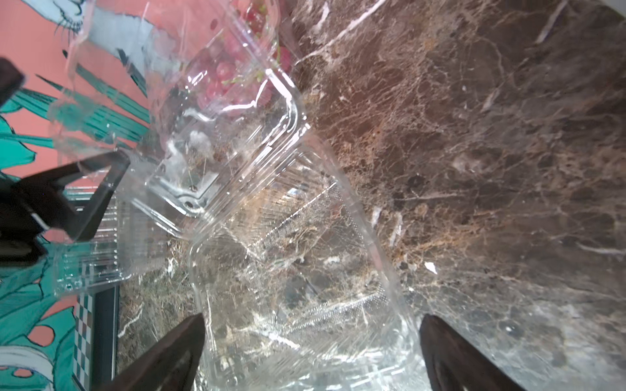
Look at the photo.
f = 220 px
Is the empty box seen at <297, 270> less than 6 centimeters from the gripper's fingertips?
no
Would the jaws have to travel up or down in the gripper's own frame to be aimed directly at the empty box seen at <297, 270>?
down
